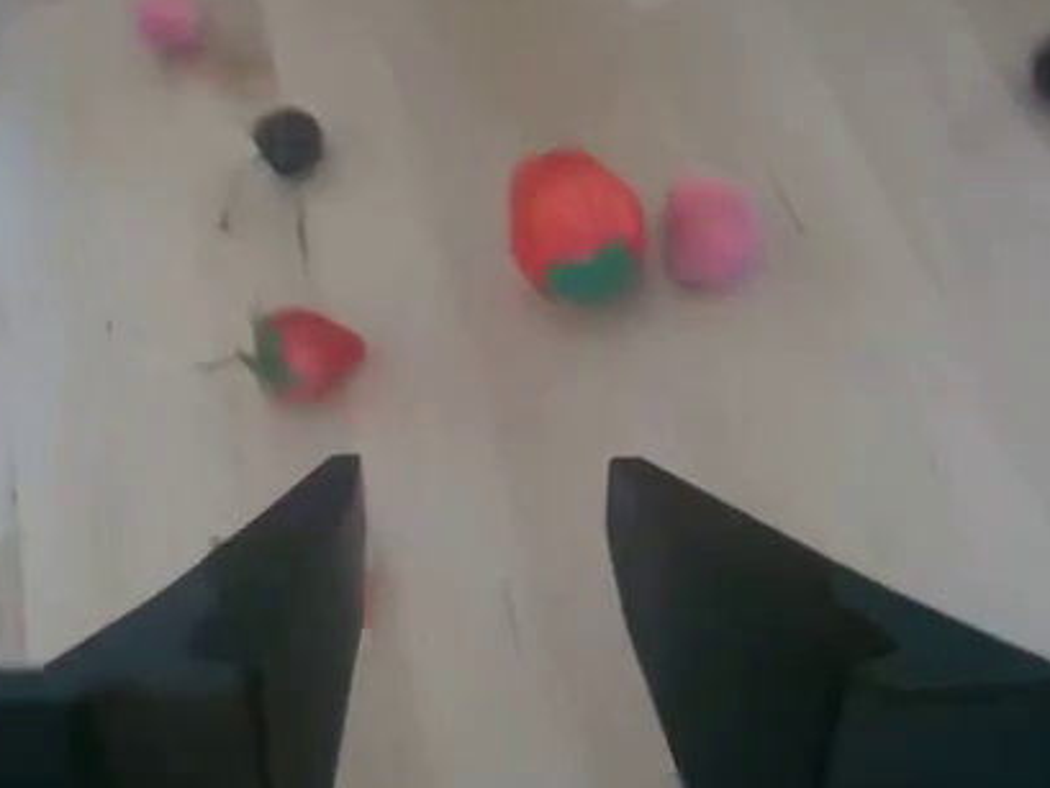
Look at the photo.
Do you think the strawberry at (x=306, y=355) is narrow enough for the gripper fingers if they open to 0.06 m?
Yes
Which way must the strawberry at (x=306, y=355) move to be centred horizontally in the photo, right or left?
Right
